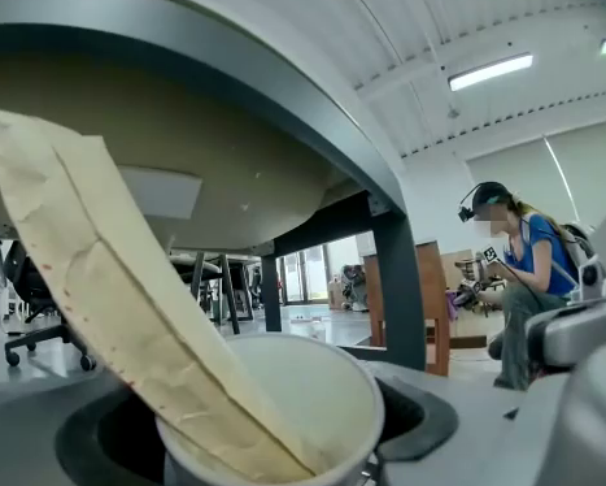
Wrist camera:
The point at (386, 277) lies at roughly 33.1 centimeters from the camera.
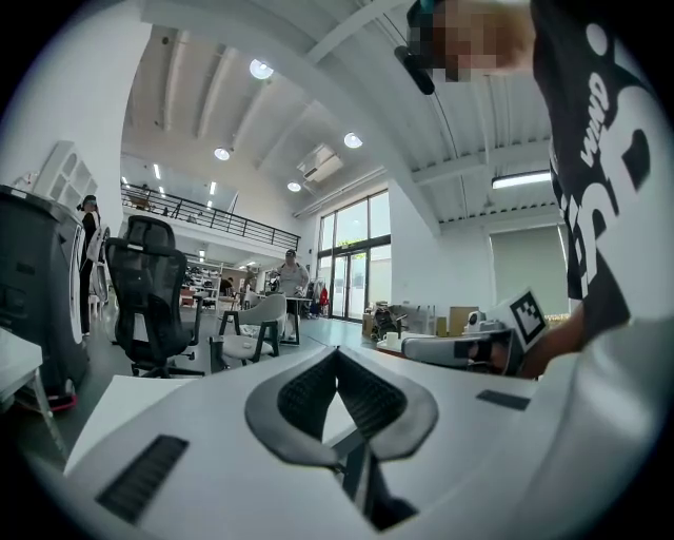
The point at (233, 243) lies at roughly 492.6 centimeters from the camera.
